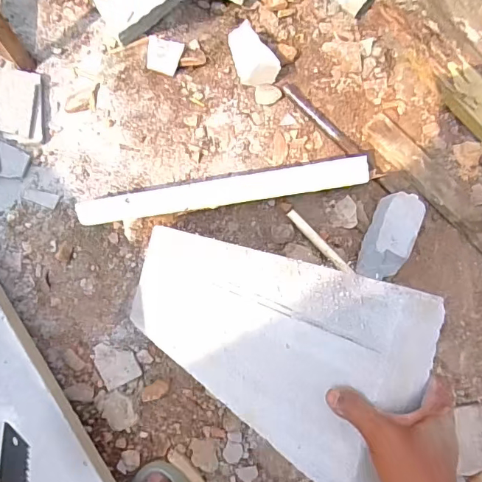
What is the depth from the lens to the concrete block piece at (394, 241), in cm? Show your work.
Edges: (409, 193), (373, 279)
Real size parallel to the image plane ≈ 19.9 cm
Apparent size = √((409 − 373)² + (279 − 193)²) = 93 px
Focal length ≈ 450 px
Distance from the camera = focal length × real size / apparent size = 450 × 19.9 / 93 = 96.3 cm
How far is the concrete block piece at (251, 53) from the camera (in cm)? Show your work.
Edges: (230, 31), (272, 84)
Real size parallel to the image plane ≈ 15.1 cm
Apparent size = √((272 − 230)² + (84 − 31)²) = 68 px
Distance from the camera = focal length × real size / apparent size = 450 × 15.1 / 68 = 99.9 cm
